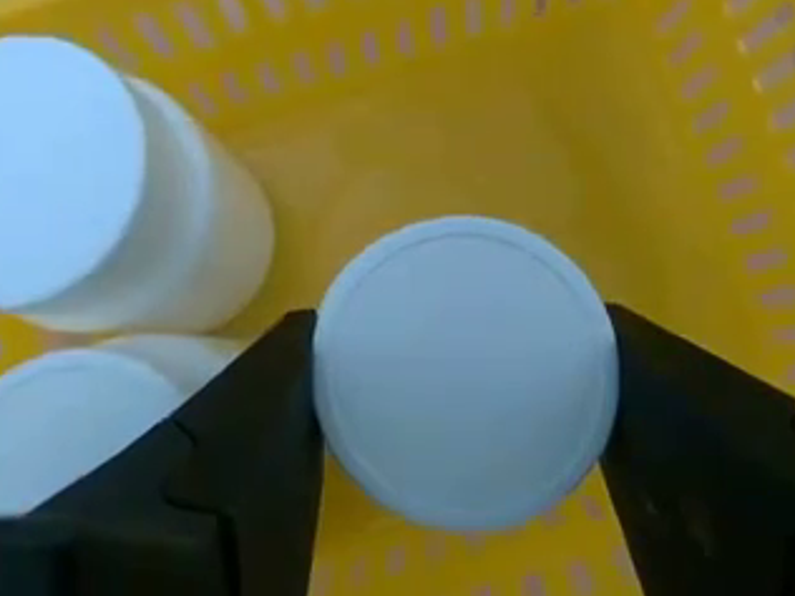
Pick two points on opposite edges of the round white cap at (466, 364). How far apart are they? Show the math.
Actual size ≈ 3.2 cm
Endpoints: (466, 217), (466, 529)
Size in the image = 529 − 217 = 312 px
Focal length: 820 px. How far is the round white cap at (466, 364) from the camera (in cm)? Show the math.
Distance = focal length × actual size / size in the image = 820 × 3.2 / 312 = 8.4 cm
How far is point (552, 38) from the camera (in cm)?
16.3
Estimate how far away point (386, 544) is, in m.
0.150
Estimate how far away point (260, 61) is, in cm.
14.8
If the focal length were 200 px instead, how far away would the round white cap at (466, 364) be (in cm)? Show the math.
Distance = focal length × actual size / size in the image = 200 × 3.2 / 312 = 2.1 cm
